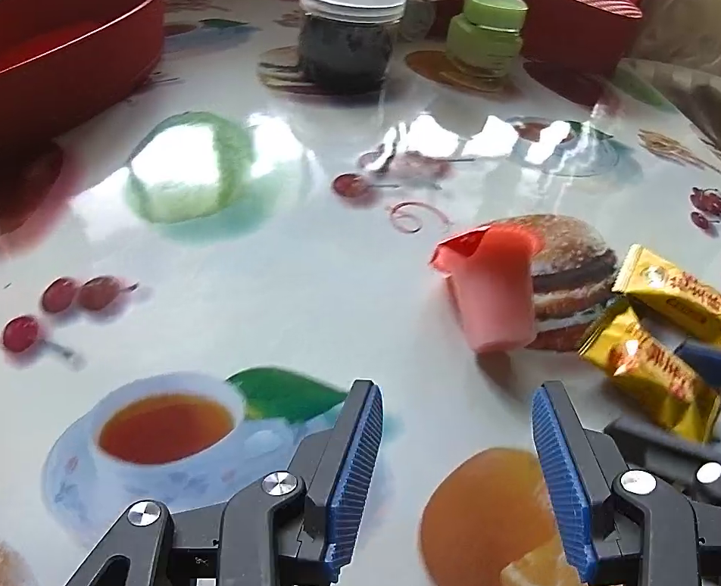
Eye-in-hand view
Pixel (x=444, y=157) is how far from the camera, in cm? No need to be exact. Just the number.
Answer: 26
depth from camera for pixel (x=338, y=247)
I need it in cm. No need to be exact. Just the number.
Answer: 21
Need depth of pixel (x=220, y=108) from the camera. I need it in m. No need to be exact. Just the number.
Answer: 0.26
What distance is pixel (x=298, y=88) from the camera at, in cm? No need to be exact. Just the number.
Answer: 28
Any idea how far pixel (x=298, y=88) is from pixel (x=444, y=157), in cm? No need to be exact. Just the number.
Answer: 11
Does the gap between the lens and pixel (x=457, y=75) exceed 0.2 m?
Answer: Yes.
